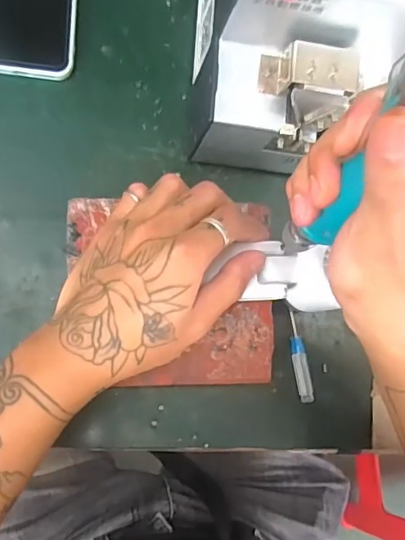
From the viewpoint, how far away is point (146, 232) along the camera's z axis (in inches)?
11.62

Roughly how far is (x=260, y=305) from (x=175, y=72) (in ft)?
0.658

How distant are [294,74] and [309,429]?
260 millimetres

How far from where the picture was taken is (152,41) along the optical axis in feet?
1.367

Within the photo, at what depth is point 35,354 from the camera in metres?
0.287

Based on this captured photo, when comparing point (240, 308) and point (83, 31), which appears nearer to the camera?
point (240, 308)

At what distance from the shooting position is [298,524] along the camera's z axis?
0.517 meters

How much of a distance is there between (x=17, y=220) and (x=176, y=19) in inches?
8.16

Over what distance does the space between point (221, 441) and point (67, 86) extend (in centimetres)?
30.1

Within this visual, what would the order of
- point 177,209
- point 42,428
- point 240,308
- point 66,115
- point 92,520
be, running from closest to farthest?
point 42,428 → point 177,209 → point 240,308 → point 66,115 → point 92,520

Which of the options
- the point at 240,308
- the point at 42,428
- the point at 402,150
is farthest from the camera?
the point at 240,308

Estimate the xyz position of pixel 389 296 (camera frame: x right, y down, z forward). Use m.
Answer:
(0.092, 0.014, 0.254)

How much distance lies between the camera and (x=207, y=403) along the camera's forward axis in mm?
387

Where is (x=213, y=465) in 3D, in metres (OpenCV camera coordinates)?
(0.012, 0.231, 0.578)

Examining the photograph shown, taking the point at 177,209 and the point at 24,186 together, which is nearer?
the point at 177,209

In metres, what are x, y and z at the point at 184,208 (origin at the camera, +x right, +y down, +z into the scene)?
(-0.011, -0.036, 0.307)

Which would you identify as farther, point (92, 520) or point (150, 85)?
point (92, 520)

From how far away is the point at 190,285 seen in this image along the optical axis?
11.26 inches

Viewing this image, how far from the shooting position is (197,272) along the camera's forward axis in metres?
0.288

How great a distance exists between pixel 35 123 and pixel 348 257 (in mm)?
268

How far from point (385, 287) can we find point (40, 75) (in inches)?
11.74

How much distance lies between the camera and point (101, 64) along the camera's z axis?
1.336ft

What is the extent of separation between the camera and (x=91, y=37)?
407 millimetres
